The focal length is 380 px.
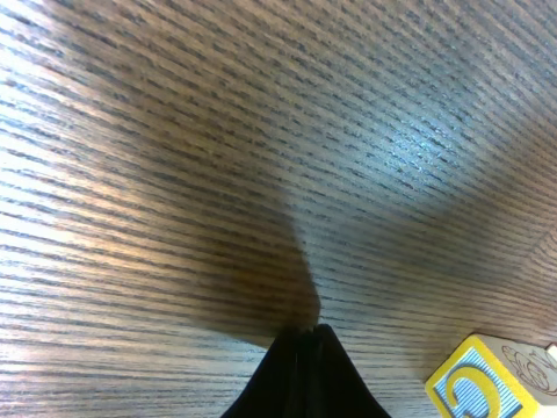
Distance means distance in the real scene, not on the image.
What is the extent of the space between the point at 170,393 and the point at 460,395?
0.09 m

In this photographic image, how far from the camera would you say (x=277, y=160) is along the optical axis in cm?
7.1

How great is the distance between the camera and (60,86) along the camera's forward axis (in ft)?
0.18

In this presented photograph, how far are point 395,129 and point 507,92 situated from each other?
27mm

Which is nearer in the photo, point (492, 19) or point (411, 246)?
point (492, 19)

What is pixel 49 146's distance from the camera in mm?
59

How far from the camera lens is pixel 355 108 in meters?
0.07

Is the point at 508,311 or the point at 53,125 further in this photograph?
the point at 508,311

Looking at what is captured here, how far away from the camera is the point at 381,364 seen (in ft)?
0.39

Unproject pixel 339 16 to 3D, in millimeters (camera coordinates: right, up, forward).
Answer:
(10, 31, 60)

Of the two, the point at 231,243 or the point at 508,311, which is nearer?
the point at 231,243

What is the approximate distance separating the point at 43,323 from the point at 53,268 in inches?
0.53

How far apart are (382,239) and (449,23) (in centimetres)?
4.8

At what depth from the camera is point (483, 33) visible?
68 millimetres

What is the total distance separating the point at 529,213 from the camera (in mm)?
100

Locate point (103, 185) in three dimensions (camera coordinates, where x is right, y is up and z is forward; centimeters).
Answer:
(-2.9, 0.4, 6.5)

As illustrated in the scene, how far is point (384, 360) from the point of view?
0.12m
